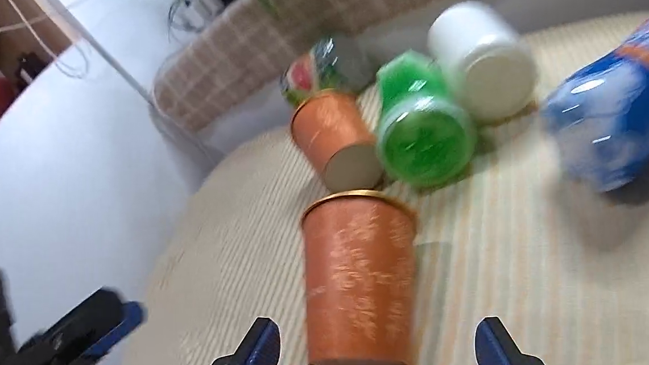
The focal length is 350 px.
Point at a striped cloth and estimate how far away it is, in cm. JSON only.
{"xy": [645, 267], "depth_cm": 13.8}
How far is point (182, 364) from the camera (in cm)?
29.3
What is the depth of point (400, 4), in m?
0.353
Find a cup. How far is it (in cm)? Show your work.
Pixel: (360, 265)
Edges: (305, 281), (413, 281)
Size in pixels = 413 - 305 = 108 px
Real size ≈ 5.5 cm
Distance = focal length × real size / size in pixels = 350 × 5.5 / 108 = 17.8 cm
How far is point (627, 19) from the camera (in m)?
0.242
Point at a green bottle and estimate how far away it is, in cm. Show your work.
Pixel: (427, 136)
Edges: (376, 148), (452, 100)
Size in pixels = √((452 - 376)² + (148 - 100)²) = 90 px
Real size ≈ 6.0 cm
Distance = focal length × real size / size in pixels = 350 × 6.0 / 90 = 23.3 cm
